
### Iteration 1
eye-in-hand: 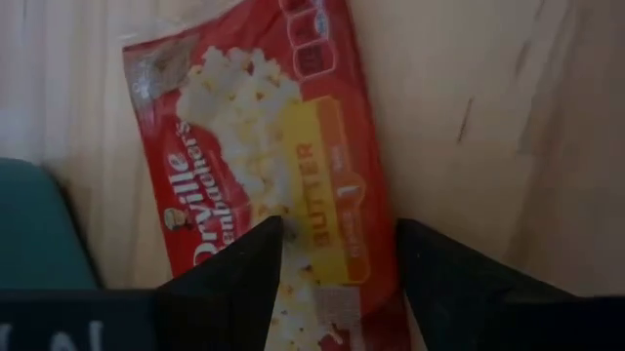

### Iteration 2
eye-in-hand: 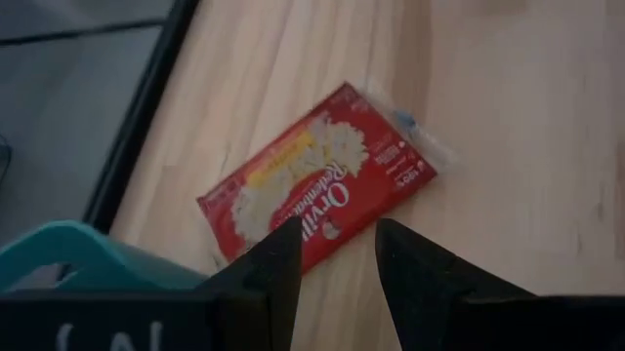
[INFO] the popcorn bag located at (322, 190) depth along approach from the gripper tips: 114 millimetres
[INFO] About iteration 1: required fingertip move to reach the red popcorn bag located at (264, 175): left 29 millimetres / up 17 millimetres / forward 13 millimetres
